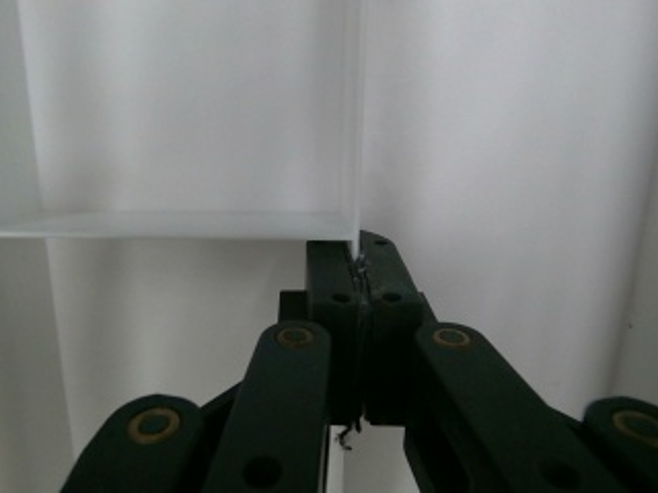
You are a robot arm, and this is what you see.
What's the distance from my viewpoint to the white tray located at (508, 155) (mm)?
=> The camera is 168 mm from the white tray located at (508, 155).
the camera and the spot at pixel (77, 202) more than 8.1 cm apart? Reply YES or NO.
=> YES
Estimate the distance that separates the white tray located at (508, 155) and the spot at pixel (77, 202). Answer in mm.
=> About 163 mm, straight-line.
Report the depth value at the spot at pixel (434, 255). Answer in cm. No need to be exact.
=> I'd estimate 17 cm.
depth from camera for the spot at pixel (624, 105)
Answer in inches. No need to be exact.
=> That's 7 in.
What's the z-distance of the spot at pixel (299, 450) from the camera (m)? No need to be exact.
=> Looks like 0.05 m.
